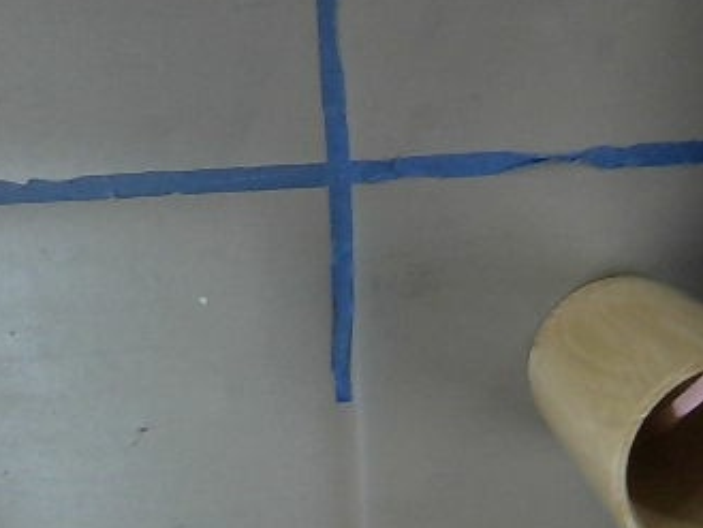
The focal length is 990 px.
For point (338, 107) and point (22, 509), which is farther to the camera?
point (22, 509)

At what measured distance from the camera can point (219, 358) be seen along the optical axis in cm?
43.4

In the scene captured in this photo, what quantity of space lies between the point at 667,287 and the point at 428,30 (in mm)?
146

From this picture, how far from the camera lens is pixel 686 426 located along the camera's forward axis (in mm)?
424

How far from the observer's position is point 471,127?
41.9 centimetres

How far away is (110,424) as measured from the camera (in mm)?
439

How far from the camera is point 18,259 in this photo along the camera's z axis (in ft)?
1.395

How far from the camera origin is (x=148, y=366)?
43.4 cm

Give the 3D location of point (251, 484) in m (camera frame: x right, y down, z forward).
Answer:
(-0.046, 0.101, 0.445)

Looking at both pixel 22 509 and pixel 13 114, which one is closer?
pixel 13 114

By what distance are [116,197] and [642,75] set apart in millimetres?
224

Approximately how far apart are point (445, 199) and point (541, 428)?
0.370 ft

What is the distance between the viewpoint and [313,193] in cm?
42.2

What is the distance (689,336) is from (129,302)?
0.761ft

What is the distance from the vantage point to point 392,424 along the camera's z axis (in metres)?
0.441

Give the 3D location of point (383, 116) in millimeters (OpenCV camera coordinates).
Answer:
(13, -61, 417)

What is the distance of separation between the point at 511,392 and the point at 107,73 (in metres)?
0.220

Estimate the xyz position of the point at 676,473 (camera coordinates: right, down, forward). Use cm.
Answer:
(13.4, 8.6, 40.3)

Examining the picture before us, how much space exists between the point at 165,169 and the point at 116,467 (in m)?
0.137

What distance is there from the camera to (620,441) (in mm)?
314

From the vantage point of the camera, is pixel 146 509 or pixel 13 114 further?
pixel 146 509
